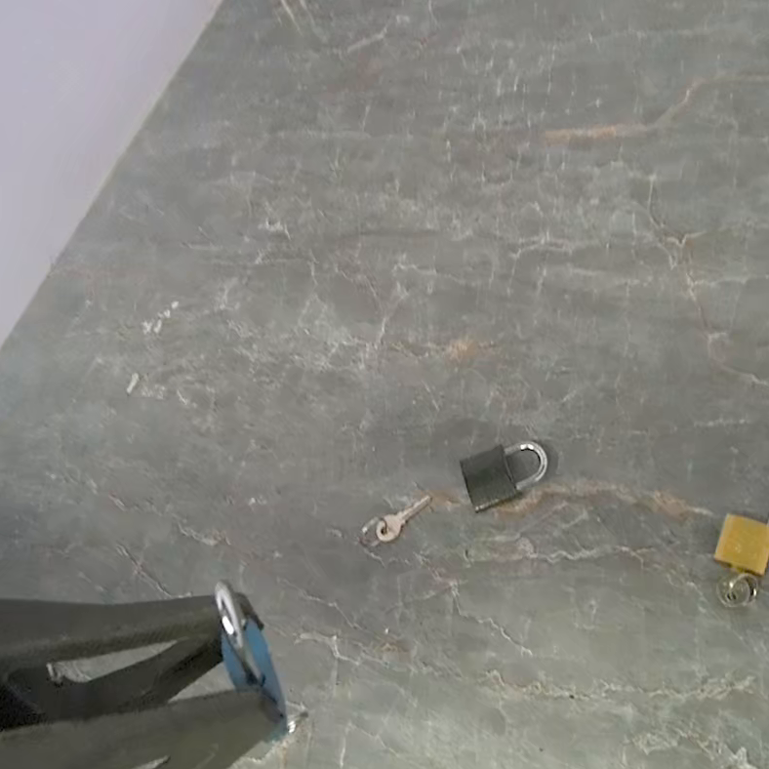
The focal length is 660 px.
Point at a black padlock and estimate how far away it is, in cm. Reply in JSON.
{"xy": [490, 479], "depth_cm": 39.1}
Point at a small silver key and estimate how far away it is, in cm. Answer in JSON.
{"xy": [385, 528], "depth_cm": 41.3}
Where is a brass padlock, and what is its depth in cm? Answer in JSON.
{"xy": [744, 548], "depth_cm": 33.7}
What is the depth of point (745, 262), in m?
0.399
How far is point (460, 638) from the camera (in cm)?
37.7
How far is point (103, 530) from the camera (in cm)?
48.5
